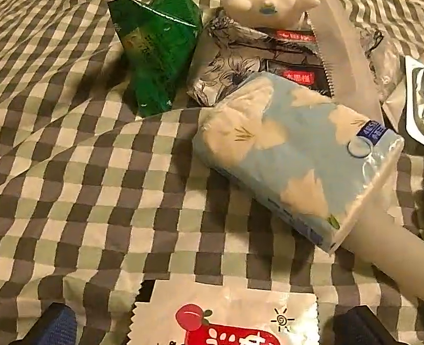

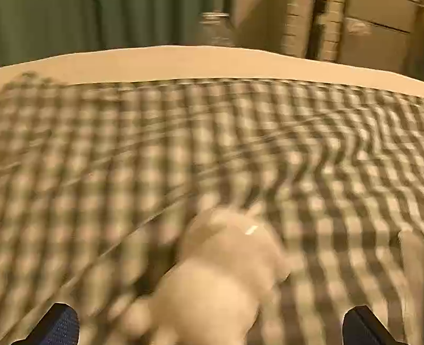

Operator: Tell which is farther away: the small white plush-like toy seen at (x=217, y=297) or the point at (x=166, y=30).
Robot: The point at (x=166, y=30).
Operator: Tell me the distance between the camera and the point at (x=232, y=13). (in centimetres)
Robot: 177.1 cm.
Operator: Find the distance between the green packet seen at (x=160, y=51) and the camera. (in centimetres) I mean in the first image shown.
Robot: 15.7 cm.
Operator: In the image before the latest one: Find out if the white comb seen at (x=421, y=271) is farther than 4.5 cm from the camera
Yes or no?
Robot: Yes.
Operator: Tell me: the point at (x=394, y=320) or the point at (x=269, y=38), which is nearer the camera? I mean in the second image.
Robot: The point at (x=394, y=320).
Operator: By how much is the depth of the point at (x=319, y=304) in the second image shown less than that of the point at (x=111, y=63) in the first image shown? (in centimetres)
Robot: 4.3 cm.
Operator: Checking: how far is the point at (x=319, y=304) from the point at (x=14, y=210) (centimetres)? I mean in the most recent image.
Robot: 19.8 cm.
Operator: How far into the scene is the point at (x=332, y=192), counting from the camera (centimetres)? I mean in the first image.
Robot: 10.4 cm.
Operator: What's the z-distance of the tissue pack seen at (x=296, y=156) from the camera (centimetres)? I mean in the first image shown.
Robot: 11.5 cm.
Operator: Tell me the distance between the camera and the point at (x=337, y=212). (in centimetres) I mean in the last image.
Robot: 18.8 cm.
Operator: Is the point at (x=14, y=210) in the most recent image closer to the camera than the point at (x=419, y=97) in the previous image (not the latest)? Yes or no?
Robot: No.
